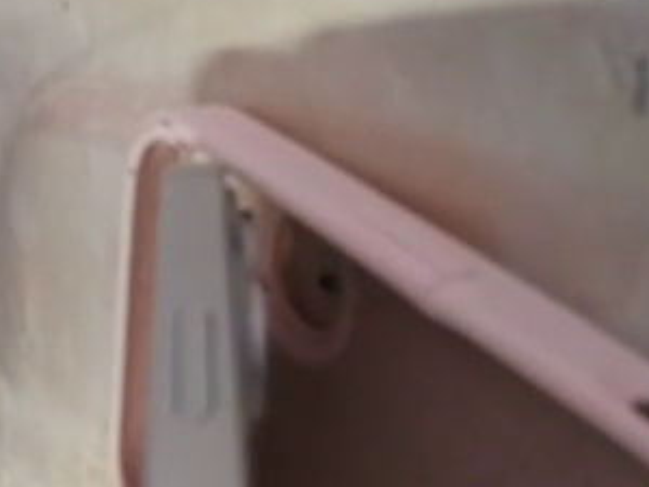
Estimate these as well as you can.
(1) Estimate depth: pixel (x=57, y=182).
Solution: 0.211 m
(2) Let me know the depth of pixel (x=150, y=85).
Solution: 0.175 m
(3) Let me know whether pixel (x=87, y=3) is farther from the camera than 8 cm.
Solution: yes
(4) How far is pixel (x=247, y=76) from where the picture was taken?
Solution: 0.153 m
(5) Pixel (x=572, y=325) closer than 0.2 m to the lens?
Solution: yes
